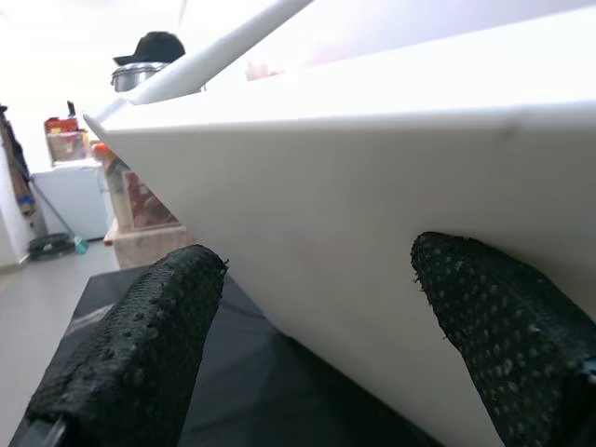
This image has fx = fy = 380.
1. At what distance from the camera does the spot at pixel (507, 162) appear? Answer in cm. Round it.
6 cm
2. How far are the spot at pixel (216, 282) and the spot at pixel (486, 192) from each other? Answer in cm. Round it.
7 cm
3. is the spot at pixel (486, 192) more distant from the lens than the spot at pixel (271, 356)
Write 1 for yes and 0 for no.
0
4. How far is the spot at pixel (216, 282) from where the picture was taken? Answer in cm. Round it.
10 cm
